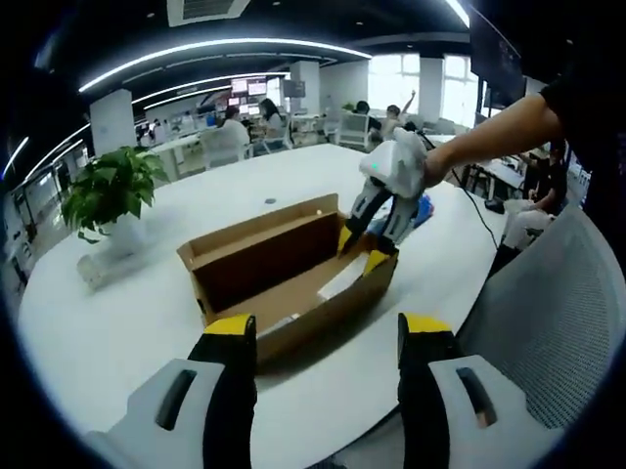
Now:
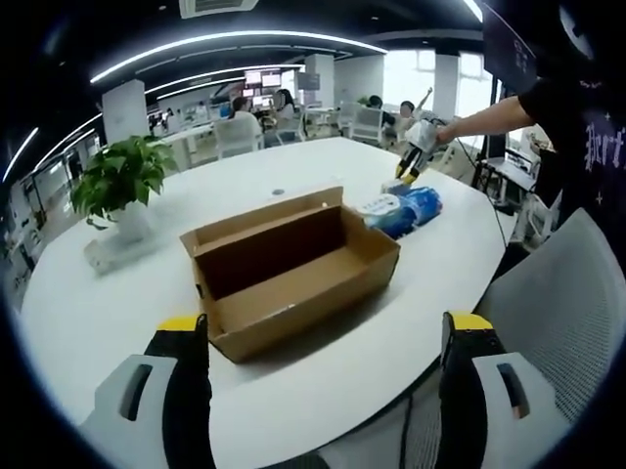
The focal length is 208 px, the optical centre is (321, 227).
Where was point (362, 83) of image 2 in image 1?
[347, 89]
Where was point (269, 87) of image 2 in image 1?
[255, 95]
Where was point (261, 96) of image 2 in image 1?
[247, 104]
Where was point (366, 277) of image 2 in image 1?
[366, 284]
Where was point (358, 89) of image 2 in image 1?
[343, 95]
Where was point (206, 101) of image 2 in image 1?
[193, 110]
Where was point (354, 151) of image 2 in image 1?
[343, 158]
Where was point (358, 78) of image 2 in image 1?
[343, 84]
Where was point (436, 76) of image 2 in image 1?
[421, 79]
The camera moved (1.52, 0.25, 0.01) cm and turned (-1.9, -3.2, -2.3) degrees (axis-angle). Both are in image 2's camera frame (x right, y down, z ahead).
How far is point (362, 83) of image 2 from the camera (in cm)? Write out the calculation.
Match in image 1: (347, 89)
Lens distortion: too large to triangulate
Depth by eye ≈ 504.2 cm
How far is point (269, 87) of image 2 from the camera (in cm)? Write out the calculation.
Match in image 1: (255, 95)
Lens distortion: too large to triangulate
Depth by eye ≈ 284.3 cm
